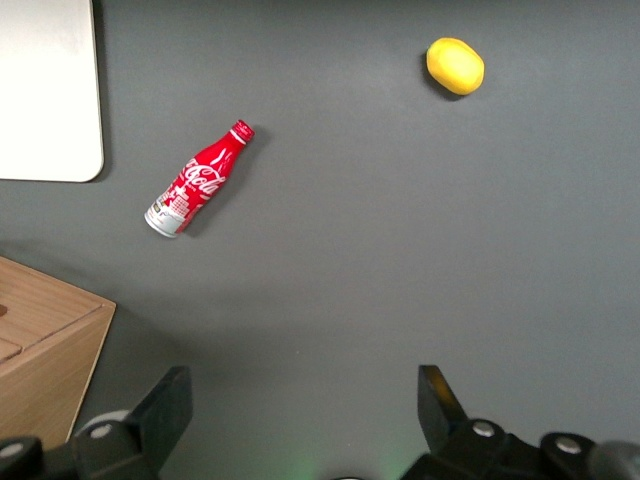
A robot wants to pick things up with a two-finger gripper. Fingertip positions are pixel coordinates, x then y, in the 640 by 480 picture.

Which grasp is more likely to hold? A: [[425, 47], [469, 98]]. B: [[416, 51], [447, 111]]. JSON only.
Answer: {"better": "A", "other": "slips"}

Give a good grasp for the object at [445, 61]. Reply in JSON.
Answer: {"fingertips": [[433, 90], [471, 45]]}

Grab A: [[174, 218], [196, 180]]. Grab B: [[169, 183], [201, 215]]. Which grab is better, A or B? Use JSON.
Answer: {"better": "B", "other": "too_narrow"}

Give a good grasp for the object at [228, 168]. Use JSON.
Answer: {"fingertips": [[183, 160], [222, 197]]}

